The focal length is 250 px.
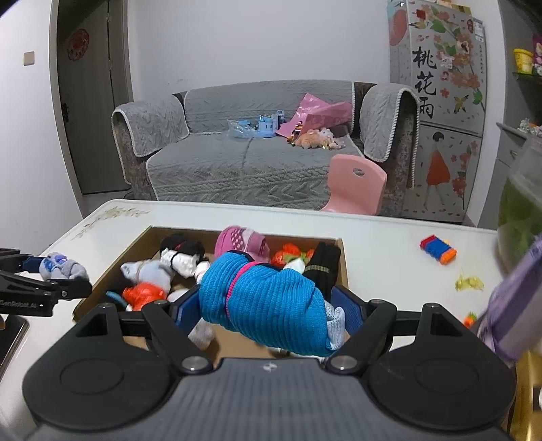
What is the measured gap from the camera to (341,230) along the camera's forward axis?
457 mm

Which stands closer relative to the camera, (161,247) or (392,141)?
(161,247)

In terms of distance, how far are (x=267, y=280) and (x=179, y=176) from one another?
1.251m

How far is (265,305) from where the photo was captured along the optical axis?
0.357 ft

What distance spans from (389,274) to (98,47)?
8.289ft

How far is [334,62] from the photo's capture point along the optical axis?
1.354 metres

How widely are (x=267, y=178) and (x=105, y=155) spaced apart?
1.750 m

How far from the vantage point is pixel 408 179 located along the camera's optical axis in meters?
1.043

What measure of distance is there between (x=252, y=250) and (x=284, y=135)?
3.949ft

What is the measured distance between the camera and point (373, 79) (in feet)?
4.433

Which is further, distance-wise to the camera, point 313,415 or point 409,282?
point 409,282

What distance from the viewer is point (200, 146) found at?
1.360 m

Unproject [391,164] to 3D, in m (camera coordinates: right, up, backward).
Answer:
(0.543, 0.291, -0.991)

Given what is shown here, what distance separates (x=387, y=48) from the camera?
1.208 m

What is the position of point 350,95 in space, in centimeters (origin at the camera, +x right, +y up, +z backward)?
(49.9, 82.8, -132.8)

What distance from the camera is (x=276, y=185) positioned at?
114.6 centimetres

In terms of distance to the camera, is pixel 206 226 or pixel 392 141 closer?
pixel 206 226

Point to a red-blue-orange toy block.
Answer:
(438, 249)

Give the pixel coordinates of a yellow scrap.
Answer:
(468, 282)
